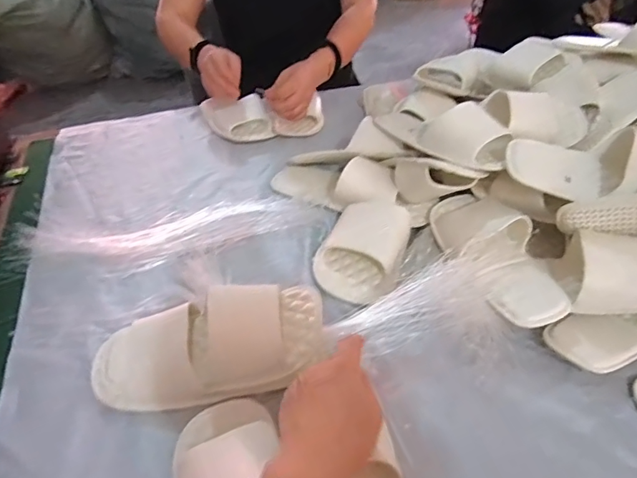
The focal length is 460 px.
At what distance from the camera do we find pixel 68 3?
7.369 ft

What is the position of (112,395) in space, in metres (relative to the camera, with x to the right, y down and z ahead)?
(-0.207, 0.157, 0.464)

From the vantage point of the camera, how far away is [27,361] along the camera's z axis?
50.5 cm

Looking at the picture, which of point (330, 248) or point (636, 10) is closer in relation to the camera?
point (330, 248)

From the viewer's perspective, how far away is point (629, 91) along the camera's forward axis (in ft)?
2.272

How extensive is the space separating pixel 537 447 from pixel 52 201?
2.430 ft

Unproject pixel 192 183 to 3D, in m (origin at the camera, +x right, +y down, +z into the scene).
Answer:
(-0.212, -0.094, 0.778)

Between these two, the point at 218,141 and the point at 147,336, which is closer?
the point at 147,336

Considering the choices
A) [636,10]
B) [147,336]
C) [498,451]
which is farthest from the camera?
[636,10]

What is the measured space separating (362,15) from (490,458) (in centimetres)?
89.1

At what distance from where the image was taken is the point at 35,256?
63.1 cm

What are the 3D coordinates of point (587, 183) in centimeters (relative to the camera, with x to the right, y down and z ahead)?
(32.7, -6.7, 56.1)

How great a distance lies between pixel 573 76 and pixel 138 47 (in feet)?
7.690

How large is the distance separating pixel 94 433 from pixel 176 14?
0.853m

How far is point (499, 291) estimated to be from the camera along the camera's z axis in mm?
531

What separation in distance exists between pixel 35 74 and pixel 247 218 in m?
2.183

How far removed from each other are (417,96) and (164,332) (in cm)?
56.2

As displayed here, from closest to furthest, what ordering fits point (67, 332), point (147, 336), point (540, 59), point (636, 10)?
point (147, 336)
point (67, 332)
point (540, 59)
point (636, 10)

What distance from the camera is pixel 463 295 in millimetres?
518

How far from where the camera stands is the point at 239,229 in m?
0.665

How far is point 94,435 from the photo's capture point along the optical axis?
0.448 meters

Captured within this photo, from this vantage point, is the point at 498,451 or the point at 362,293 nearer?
the point at 498,451

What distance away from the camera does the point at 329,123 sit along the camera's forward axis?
932 mm
